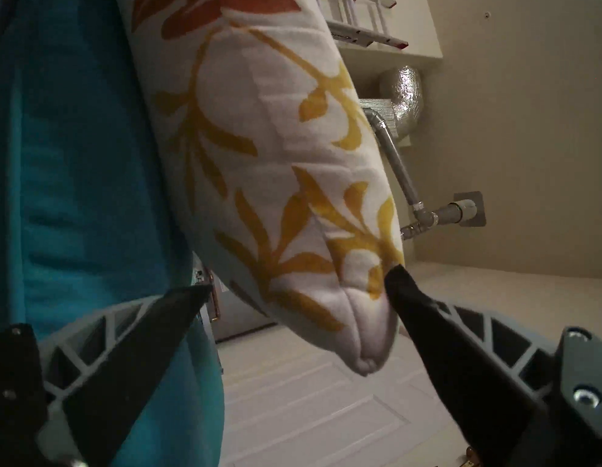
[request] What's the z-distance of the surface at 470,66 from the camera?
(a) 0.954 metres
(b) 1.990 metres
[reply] b
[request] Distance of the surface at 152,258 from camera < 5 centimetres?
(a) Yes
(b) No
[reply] b
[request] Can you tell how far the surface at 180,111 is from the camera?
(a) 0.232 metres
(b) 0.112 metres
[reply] b
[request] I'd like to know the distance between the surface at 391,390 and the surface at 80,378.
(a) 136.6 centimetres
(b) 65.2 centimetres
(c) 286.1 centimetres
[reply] a
